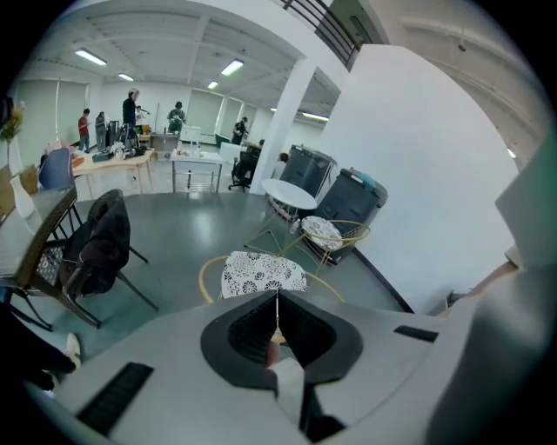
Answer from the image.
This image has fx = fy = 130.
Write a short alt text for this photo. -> Wide-angle gripper view of a bright workspace with tables, chairs and several people in the background.
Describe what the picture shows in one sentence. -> A fisheye camera looks out past a gripper at a large white-walled room with a grey floor, patterned cushioned chairs, a small round table, dark cases, and people near desks at the back.
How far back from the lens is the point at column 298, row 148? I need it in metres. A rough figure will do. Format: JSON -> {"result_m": 1.6}
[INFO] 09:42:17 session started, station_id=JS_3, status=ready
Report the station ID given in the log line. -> The station ID is JS_3.
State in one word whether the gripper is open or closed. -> Closed
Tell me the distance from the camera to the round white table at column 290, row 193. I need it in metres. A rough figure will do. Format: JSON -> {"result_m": 1.1}
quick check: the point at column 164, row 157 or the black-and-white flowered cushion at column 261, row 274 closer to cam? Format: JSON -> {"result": "black-and-white flowered cushion at column 261, row 274"}
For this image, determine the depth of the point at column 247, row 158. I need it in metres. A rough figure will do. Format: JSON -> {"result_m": 2.3}
